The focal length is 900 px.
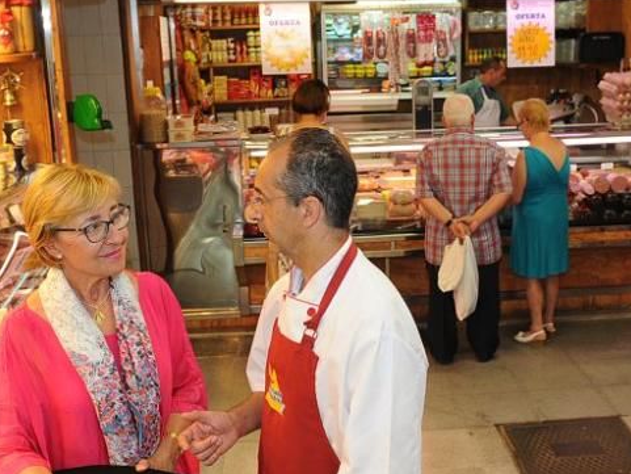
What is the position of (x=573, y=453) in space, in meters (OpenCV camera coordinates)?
(1.39, 1.17, 4.74)

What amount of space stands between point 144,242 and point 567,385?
143 inches

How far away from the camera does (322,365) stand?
196cm

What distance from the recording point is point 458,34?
9478 millimetres

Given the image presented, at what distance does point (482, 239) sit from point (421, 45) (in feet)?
13.4

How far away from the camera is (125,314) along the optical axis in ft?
8.01

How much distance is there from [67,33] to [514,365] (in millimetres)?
4316

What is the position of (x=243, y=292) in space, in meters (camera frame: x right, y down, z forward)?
(-0.56, 0.43, 7.09)

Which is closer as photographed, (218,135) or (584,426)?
(584,426)

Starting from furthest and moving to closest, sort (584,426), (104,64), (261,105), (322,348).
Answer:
(261,105), (104,64), (584,426), (322,348)

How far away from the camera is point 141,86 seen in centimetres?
750

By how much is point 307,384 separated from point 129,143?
18.6ft

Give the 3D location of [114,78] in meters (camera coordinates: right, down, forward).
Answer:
(-1.59, -1.27, 7.29)

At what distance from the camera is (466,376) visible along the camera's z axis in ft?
19.5

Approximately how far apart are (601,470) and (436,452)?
873mm

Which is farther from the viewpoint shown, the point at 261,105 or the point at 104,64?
the point at 261,105

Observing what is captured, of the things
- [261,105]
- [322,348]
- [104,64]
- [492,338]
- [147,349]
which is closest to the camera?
[322,348]

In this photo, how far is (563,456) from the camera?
186 inches

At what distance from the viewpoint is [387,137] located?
280 inches

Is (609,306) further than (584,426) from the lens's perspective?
Yes

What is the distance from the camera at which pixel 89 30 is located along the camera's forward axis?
7.23 meters

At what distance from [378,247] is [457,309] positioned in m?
1.04

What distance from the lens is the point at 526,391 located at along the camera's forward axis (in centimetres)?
561
